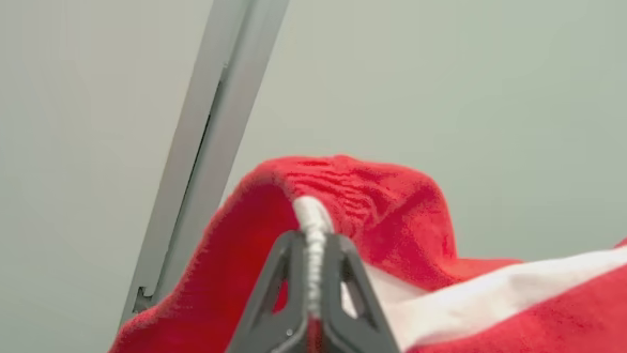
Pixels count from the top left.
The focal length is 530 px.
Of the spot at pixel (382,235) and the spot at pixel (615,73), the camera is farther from the spot at pixel (615,73).
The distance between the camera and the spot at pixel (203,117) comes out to 52.8 centimetres.
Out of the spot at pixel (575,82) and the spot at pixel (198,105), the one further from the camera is the spot at pixel (575,82).
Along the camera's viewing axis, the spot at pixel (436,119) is 69.2 centimetres out.
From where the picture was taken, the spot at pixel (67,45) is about 43.6 centimetres away.
